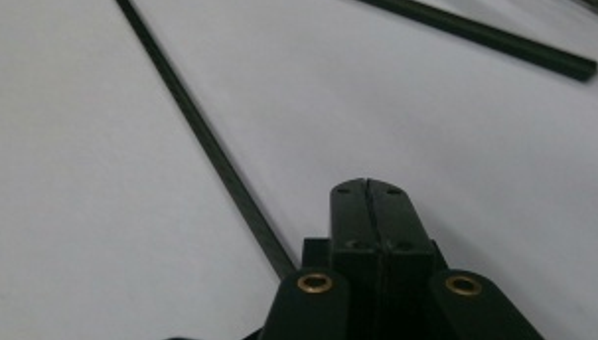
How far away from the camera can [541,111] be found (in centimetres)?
13.4

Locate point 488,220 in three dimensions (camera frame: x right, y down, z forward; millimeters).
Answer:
(55, 15, 122)

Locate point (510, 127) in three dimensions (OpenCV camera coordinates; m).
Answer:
(0.067, -0.013, 0.133)

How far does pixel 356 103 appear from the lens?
14.3cm

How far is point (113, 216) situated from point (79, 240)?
0.040ft

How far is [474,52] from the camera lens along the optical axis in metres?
0.15

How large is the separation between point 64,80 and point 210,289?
0.10 meters

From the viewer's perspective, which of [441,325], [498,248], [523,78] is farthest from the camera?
[523,78]

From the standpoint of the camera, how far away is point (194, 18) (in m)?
0.17

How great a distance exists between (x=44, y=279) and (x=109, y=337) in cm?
2.9

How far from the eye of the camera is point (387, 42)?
0.498 ft

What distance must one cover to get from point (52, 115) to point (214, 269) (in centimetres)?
8.5

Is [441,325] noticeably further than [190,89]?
No

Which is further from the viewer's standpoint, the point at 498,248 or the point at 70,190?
the point at 70,190

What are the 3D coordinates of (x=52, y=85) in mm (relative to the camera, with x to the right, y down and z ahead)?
(-90, -31, 162)

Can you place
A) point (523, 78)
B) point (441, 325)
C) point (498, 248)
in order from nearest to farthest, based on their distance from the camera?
1. point (441, 325)
2. point (498, 248)
3. point (523, 78)

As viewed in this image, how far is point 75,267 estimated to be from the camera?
0.13 metres

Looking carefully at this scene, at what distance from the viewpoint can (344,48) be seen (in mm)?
153

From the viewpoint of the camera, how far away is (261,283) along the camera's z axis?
12.3 centimetres

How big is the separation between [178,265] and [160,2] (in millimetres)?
105

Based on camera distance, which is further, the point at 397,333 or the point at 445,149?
the point at 445,149

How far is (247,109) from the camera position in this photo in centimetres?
14.8
